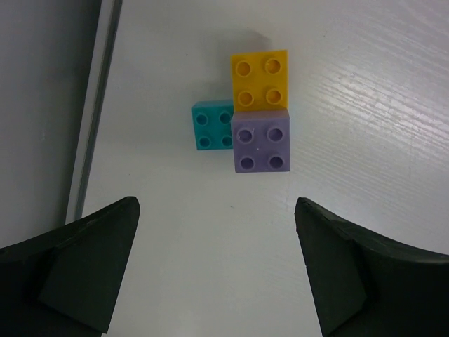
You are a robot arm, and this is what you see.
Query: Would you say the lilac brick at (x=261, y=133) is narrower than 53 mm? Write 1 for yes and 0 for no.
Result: 1
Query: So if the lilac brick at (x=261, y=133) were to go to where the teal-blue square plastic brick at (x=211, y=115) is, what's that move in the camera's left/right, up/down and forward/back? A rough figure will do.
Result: left: 29 mm, up: 17 mm, forward: 33 mm
